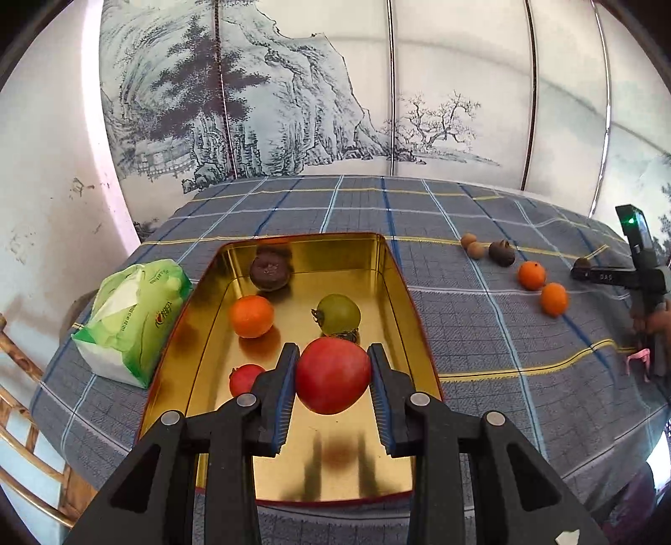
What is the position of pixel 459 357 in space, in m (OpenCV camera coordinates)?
(0.106, 0.062, 0.193)

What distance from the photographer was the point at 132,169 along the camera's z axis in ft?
2.092

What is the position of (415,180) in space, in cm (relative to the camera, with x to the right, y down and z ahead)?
(20.5, -25.8, 58.4)

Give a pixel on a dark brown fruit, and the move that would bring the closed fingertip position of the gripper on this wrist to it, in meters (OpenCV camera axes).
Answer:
[269,273], offset (-0.065, -0.046, 0.125)

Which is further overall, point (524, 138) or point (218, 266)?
point (524, 138)

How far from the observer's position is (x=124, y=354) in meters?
0.149

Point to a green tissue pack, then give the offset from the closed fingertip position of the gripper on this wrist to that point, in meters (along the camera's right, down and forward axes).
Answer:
(134,318), offset (-0.166, -0.006, 0.037)

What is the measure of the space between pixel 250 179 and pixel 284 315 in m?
0.551

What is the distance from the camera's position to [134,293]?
189 mm

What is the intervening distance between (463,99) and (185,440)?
0.896 meters

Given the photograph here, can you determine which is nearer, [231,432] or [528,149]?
[231,432]

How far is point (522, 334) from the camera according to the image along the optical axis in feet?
0.667

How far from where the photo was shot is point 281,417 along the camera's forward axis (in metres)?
0.073

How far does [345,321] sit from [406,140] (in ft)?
2.277

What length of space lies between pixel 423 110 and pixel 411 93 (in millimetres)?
63

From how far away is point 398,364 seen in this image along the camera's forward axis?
7.62 inches

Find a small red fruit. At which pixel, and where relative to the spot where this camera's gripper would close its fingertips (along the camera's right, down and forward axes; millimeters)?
(244, 377), offset (-59, 27, 26)

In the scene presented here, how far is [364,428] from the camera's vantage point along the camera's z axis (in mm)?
154

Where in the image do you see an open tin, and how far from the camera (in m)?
(389, 268), 0.232 m

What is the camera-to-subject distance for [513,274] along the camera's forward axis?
0.908 ft

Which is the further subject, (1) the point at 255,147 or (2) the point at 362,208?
(1) the point at 255,147

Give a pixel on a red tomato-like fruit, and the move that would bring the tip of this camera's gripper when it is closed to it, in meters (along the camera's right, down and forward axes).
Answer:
[333, 375], offset (0.000, 0.000, -0.035)

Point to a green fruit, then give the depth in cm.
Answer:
(339, 315), 20.0 cm
